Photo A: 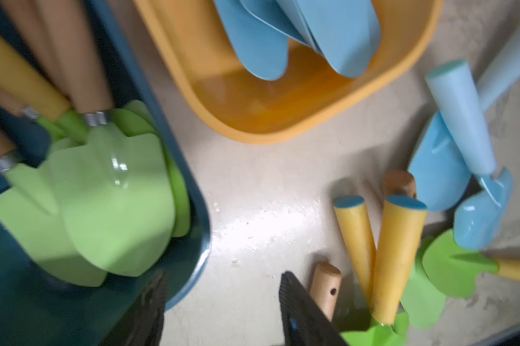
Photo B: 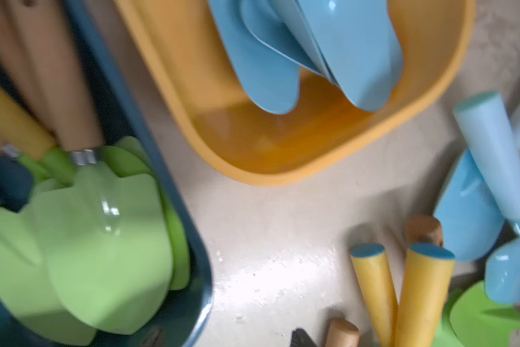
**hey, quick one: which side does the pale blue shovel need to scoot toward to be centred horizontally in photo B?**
left

